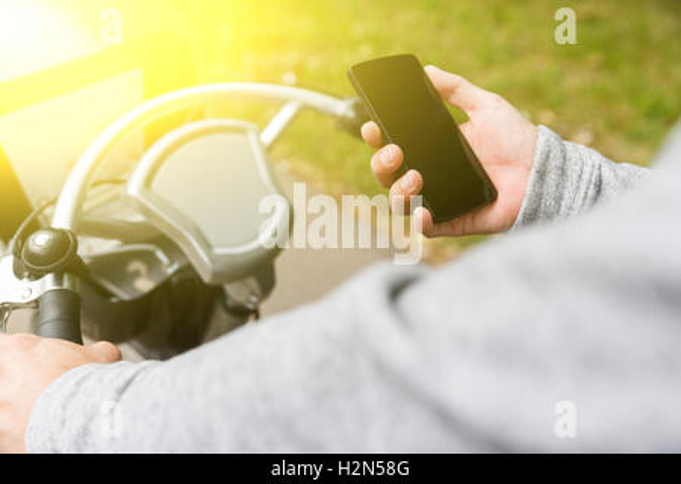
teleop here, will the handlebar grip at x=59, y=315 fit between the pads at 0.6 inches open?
nope
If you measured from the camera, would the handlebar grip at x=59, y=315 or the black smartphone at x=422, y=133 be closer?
the handlebar grip
